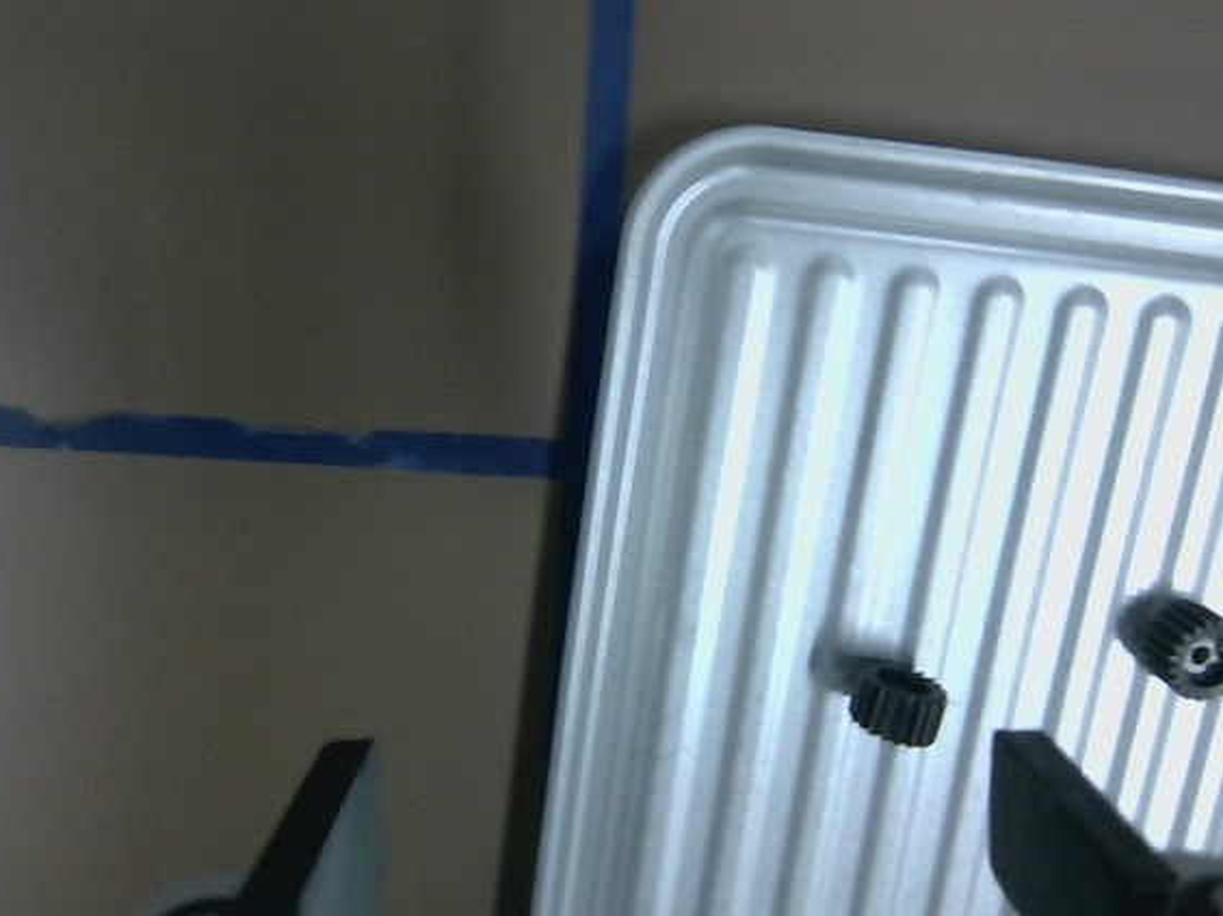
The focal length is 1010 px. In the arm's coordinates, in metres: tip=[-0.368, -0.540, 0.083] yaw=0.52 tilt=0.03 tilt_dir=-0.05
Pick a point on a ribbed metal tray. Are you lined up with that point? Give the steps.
Ribbed metal tray: at (938, 401)
Going straight down, the gripper lands at: (645, 589)
Error right in the image: about 0.070 m
Error up in the image: about 0.045 m
Image right, in the arm's axes = (cos(yaw), sin(yaw)) = (cos(0.52), sin(0.52)) = (0.868, 0.497)
Image up, in the arm's axes = (-sin(yaw), cos(yaw)) = (-0.497, 0.868)
Move = error right * image right + error up * image up = 0.070 * (0.868, 0.497) + 0.045 * (-0.497, 0.868) = (0.038, 0.074) m
New position = tip + move = (-0.368, -0.540) + (0.038, 0.074) = (-0.330, -0.466) m
Distance to move = sqrt(0.038^2 + 0.074^2) = 0.083 m
Lined up (within 0.02 m)? 0.083 >= 0.02, so no
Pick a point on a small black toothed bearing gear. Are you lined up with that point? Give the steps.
Small black toothed bearing gear: at (895, 700)
Going straight down, the gripper lands at: (645, 589)
Error right in the image: about 0.056 m
Error up in the image: about -0.022 m
Image right, in the arm's axes = (cos(yaw), sin(yaw)) = (cos(0.52), sin(0.52)) = (0.868, 0.497)
Image up, in the arm's axes = (-sin(yaw), cos(yaw)) = (-0.497, 0.868)
Move = error right * image right + error up * image up = 0.056 * (0.868, 0.497) + (-0.022) * (-0.497, 0.868) = (0.060, 0.009) m
New position = tip + move = (-0.368, -0.540) + (0.060, 0.009) = (-0.308, -0.531) m
Distance to move = sqrt(0.060^2 + 0.009^2) = 0.061 m
Lined up (within 0.02 m)? 0.061 >= 0.02, so no
